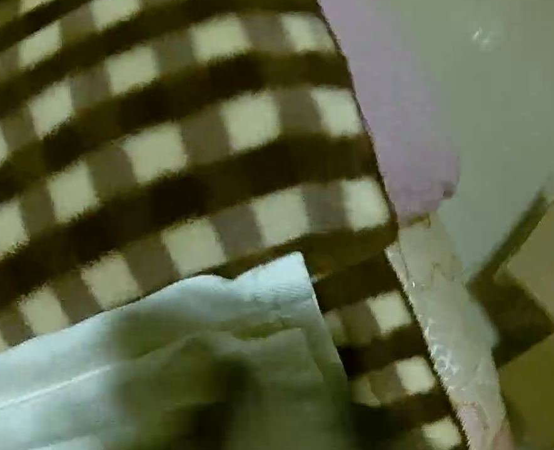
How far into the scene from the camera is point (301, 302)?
110 mm

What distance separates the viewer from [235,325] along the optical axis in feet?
0.35

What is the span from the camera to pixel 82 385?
0.10 metres

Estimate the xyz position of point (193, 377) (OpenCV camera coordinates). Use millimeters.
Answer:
(-24, 42, 100)

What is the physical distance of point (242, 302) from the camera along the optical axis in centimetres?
11.0

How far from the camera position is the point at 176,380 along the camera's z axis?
0.10 meters

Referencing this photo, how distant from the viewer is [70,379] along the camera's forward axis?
0.10m

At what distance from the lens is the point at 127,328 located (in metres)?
0.10

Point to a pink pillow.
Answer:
[391,114]

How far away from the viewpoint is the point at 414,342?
4.60 inches

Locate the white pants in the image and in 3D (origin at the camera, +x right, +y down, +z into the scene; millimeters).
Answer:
(72, 389), at (-66, 50, 101)
